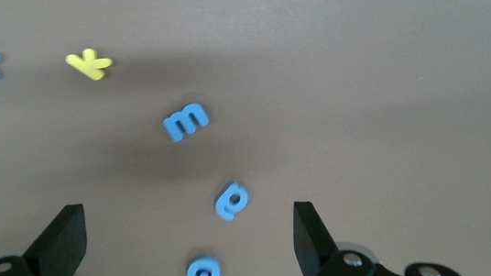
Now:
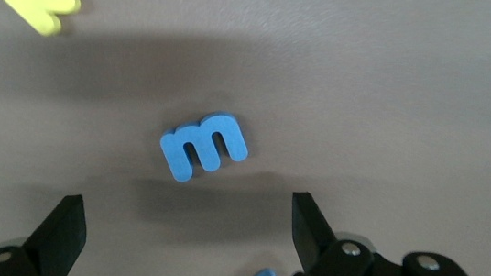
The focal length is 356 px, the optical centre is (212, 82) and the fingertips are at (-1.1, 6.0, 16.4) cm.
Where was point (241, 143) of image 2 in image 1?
[204, 117]
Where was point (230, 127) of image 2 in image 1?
[197, 109]
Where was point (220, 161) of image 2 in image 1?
[195, 127]
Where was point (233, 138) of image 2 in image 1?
[199, 115]
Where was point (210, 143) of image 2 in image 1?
[188, 119]
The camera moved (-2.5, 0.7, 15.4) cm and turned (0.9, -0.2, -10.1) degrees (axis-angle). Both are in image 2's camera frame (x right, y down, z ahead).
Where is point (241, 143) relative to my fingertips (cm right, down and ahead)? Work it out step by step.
Match in image 1: (204, 117)
Lens distortion: small
Without the rotation = (204, 117) rotated by (-0.9, 0.2, 10.1) degrees = (199, 121)
Shift in x = 199 - 241 = -42 px
Pixels from centre = 199 - 212 = -13 px
Depth = (focal length × move right - pixels from centre × move ahead) / shift = (356 × (-2.5) - (-13) × 15.4) / (-42) = (-890 - (-200.2)) / (-42) = -689.8 / (-42) = 16.4 cm
Right of the camera = (x - centre x) × depth / focal length = (241 - 212) × 16.4 / 356 = 1.3 cm
Down from the camera = (y - centre y) × depth / focal length = (143 - 82) × 16.4 / 356 = 2.8 cm
Offset = (right, down, depth) - fingertips = (1.3, 2.8, 16.4) - (-1.1, 6.0, 16.4) = (2.4, -3.2, 0.0) cm
If I closed now, would that point be between the fingertips? no
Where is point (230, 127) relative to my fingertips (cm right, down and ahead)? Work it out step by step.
Match in image 1: (197, 109)
Lens distortion: small
Without the rotation = (197, 109) rotated by (-0.9, 0.2, 10.1) degrees = (193, 112)
Shift in x = 193 - 230 = -37 px
Pixels from centre = 193 - 212 = -19 px
Depth = (focal length × move right - pixels from centre × move ahead) / shift = (356 × (-2.5) - (-19) × 15.4) / (-37) = (-890 - (-292.6)) / (-37) = -597.4 / (-37) = 16.1 cm
Right of the camera = (x - centre x) × depth / focal length = (230 - 212) × 16.1 / 356 = 0.8 cm
Down from the camera = (y - centre y) × depth / focal length = (127 - 82) × 16.1 / 356 = 2.0 cm
Offset = (right, down, depth) - fingertips = (0.8, 2.0, 16.1) - (-1.1, 6.0, 16.4) = (1.9, -4.0, -0.3) cm
If I closed now, would that point be between the fingertips? no
